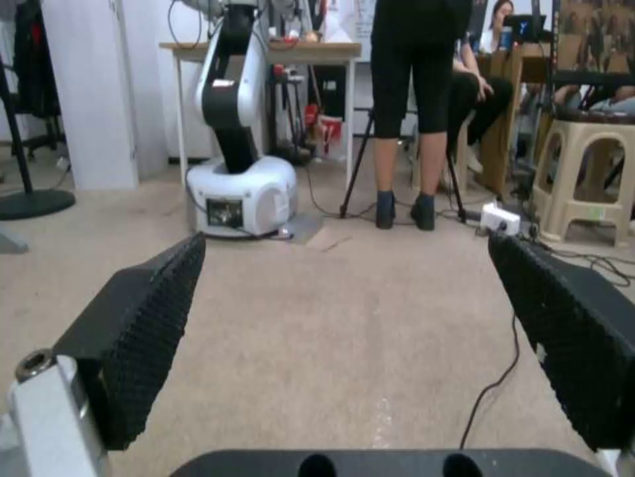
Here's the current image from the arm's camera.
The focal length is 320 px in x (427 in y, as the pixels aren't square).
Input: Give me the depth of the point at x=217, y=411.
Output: 0.705 m.
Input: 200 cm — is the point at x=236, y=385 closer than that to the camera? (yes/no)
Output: Yes.
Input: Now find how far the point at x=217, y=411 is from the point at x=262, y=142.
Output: 1.900 m.
